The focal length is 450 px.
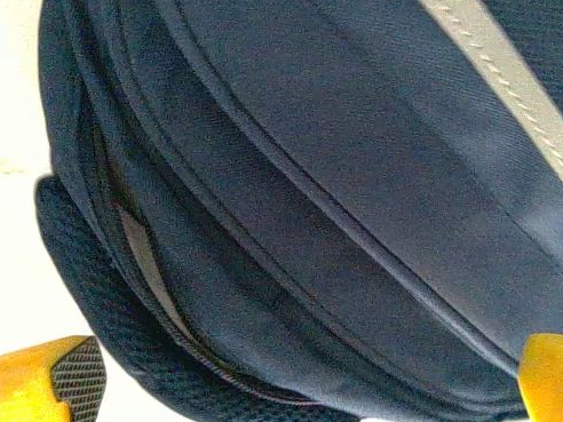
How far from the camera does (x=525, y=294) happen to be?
0.473 ft

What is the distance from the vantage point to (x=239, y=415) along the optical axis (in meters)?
0.164

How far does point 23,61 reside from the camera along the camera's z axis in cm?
19.4

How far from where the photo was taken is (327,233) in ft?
0.454

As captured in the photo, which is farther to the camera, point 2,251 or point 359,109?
point 2,251

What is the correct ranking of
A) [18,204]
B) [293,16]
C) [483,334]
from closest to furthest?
1. [293,16]
2. [483,334]
3. [18,204]

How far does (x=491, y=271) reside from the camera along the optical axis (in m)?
0.141

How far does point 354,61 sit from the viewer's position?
11.9 cm

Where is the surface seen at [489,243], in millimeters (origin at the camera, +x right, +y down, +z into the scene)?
(65, 10, 137)

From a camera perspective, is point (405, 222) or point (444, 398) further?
point (444, 398)

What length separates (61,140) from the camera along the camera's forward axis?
0.146 meters

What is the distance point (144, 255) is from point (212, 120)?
52 millimetres

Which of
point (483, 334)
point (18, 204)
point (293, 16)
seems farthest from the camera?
point (18, 204)

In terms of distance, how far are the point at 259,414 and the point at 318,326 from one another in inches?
1.72

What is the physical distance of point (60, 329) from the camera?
0.216 metres

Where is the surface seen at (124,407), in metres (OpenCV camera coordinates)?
(-0.077, 0.096, 0.228)

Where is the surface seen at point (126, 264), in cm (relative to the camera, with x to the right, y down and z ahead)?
(-5.1, 1.7, 15.1)

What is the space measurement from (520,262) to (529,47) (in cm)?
6.9

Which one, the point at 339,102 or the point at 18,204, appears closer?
the point at 339,102

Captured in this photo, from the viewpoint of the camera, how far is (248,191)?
0.442 feet

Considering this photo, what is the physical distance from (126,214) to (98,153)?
0.070 feet

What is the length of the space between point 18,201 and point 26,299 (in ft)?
0.147

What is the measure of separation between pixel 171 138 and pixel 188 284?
46mm
